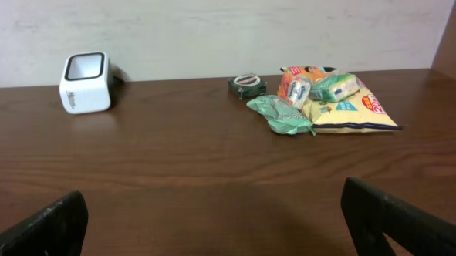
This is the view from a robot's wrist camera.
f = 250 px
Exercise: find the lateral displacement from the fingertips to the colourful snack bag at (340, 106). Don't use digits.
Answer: Right by twenty centimetres
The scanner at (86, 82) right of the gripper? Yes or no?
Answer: No
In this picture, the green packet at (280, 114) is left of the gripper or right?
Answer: Right
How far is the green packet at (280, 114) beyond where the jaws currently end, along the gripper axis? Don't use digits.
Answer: Twenty-nine centimetres
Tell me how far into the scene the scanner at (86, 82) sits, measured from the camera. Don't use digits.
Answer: Forty-six centimetres
